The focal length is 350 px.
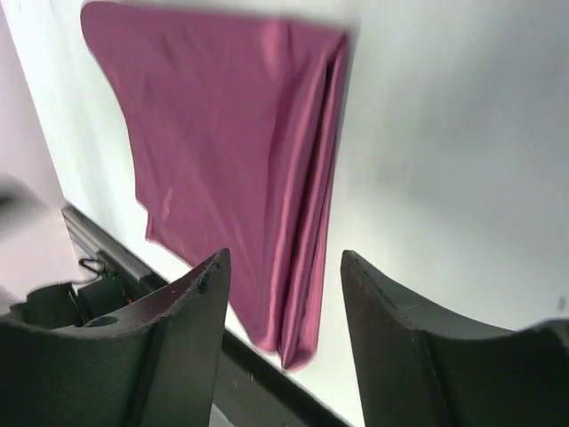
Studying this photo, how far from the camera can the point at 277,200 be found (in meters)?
0.231

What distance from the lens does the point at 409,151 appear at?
171mm

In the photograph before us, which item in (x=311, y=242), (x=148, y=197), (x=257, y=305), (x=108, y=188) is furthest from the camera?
(x=108, y=188)

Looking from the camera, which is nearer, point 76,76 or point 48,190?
point 76,76

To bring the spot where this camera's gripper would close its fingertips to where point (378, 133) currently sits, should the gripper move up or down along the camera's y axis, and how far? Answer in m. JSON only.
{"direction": "up", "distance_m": 0.056}

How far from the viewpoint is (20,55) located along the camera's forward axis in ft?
1.878

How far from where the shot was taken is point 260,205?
0.857 feet

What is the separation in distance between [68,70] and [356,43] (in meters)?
0.435

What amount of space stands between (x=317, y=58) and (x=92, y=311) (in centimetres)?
49.8

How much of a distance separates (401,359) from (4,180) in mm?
806

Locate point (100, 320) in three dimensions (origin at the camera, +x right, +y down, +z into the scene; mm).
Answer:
(-41, 24, 75)

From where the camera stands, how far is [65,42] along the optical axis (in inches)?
16.75

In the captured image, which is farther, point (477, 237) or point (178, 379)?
point (477, 237)

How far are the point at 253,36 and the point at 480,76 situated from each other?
132mm

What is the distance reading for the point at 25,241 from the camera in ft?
2.312

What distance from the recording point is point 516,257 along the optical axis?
15.1 centimetres

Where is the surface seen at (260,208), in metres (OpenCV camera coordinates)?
(-0.020, -0.002, 0.261)

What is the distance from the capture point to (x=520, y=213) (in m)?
0.145

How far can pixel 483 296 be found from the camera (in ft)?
0.548

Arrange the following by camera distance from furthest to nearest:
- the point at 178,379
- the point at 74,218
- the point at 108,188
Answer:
the point at 74,218
the point at 108,188
the point at 178,379

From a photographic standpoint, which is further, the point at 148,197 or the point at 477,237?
the point at 148,197

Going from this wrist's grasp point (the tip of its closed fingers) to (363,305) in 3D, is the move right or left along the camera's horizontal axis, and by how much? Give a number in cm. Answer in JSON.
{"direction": "right", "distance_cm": 2.5}

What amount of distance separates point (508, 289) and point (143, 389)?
6.29 inches

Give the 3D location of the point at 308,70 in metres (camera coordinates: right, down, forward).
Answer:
(0.011, -0.075, 0.187)

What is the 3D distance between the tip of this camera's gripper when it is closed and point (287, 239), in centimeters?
8.0

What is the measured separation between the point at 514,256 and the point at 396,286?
87 mm

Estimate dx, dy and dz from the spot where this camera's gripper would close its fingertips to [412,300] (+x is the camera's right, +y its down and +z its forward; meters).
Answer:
(0.034, 0.006, -0.060)
